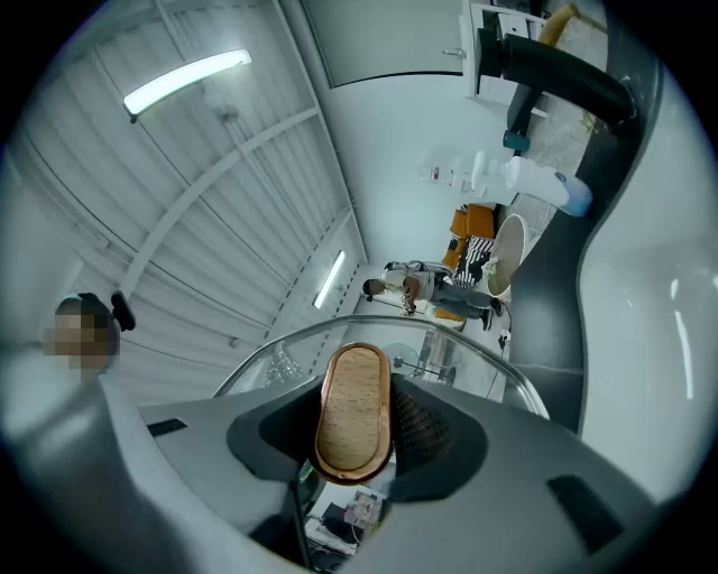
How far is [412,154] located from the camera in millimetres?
2002

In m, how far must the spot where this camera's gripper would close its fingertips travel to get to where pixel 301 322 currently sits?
3.219

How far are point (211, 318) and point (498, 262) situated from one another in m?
2.771

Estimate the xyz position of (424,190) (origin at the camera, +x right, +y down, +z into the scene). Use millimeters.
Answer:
(1066, -1709, 2438)

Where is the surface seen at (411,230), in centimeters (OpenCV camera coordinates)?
(106.9, -131.8, 333.1)

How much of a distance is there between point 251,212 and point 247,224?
0.157 metres

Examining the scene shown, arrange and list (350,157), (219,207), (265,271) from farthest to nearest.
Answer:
(350,157) → (265,271) → (219,207)

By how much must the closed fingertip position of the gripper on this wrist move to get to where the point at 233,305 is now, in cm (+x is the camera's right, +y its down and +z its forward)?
(-150.6, 9.4, 164.4)

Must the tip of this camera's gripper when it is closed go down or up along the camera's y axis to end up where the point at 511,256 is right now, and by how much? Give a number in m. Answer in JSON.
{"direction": "up", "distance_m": 0.324}

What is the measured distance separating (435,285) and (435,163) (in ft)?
5.579

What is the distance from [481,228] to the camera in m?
2.061

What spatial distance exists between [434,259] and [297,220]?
3057 millimetres

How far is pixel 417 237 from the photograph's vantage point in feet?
11.181

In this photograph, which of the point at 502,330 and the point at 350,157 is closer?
the point at 502,330

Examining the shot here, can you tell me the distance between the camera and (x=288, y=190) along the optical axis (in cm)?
202.5

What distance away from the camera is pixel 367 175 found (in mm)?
2612

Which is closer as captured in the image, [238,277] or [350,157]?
[238,277]

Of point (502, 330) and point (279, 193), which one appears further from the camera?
point (279, 193)

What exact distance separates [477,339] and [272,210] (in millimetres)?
3334

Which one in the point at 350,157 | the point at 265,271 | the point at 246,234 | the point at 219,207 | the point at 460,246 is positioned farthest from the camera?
the point at 460,246

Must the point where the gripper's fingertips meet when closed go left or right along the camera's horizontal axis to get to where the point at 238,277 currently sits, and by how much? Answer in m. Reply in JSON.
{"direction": "left", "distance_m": 1.427}

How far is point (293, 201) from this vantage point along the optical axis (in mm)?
2163

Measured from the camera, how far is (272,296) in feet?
7.526

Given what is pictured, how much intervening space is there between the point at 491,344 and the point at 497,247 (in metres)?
1.216

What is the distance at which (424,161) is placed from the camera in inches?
75.82

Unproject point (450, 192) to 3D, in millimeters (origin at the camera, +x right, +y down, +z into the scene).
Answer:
(1429, -1602, 2254)

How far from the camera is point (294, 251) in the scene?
248.9 cm
